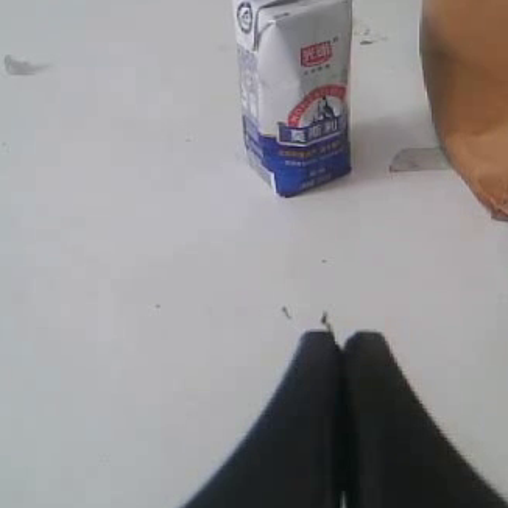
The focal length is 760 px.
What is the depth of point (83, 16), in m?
0.557
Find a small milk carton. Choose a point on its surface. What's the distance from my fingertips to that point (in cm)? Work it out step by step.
Where the fingertips would meet: at (343, 386), depth ≈ 12.0 cm
Small milk carton: at (296, 83), depth ≈ 35.3 cm
Ahead = object depth - fingertip depth = 35.3 - 12.0 = 23.3 cm
Right of the fingertips ≈ -1.8 cm
Down from the fingertips ≈ -7.7 cm
Total distance = √(ahead² + right² + down²) = √(23.3² + (-1.8)² + (-7.7)²) = 24.6 cm
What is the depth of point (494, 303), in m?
0.335
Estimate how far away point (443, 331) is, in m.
0.322
